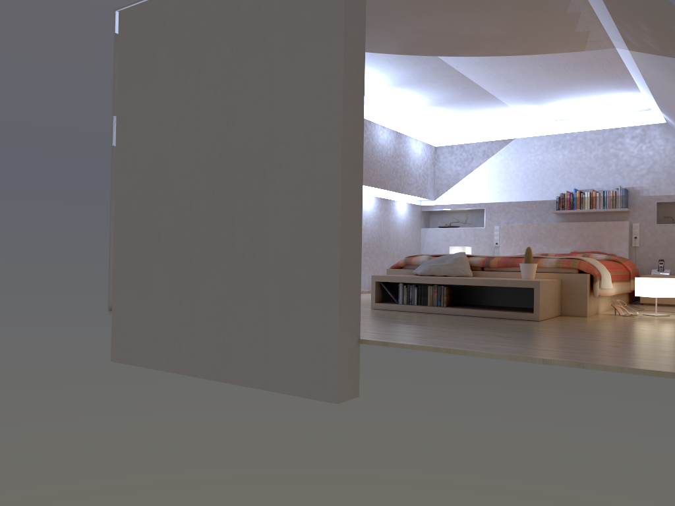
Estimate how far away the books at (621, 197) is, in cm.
737.7
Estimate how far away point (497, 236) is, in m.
8.365
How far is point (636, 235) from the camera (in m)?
7.348
